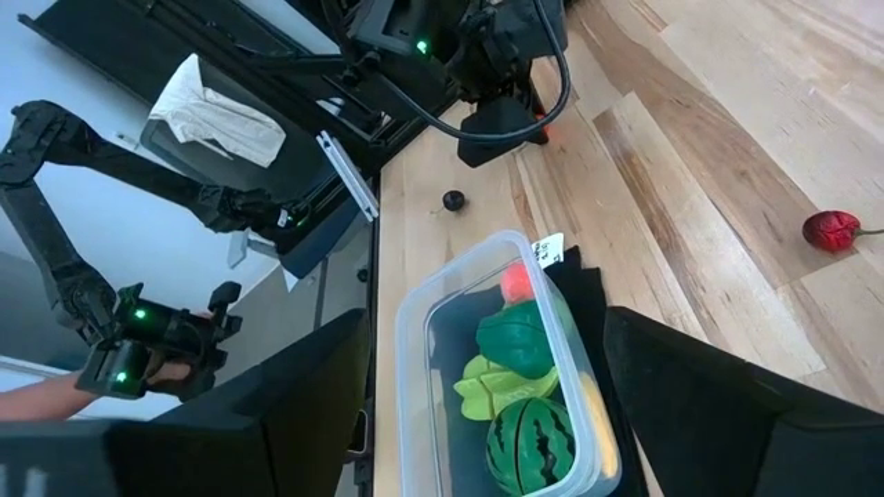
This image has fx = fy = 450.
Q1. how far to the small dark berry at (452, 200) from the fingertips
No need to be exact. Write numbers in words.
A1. Forty centimetres.

